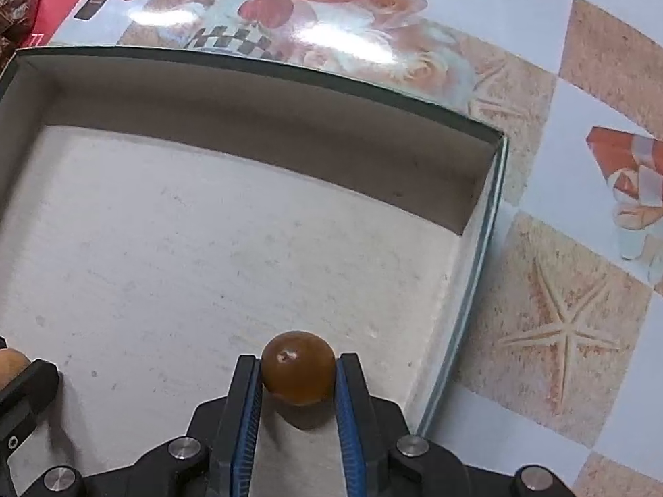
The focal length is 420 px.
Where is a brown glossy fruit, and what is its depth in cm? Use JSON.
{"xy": [296, 362], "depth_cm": 11.2}
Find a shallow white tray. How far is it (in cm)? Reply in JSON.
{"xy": [145, 213], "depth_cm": 15.0}
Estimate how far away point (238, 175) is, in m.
0.146
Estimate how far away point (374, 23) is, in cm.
15.0
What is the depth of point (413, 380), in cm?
12.4
